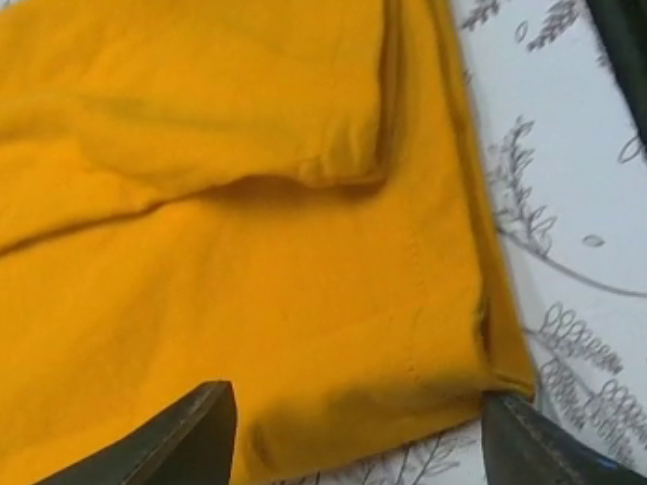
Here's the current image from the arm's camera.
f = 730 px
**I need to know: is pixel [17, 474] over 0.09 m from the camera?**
yes

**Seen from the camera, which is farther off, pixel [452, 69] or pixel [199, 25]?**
pixel [199, 25]

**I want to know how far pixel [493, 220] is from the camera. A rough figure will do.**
0.16 m

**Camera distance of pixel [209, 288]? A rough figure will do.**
0.19 m

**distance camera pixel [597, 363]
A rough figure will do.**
0.14 m

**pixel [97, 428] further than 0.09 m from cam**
yes

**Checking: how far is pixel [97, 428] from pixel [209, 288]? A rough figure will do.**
0.05 m

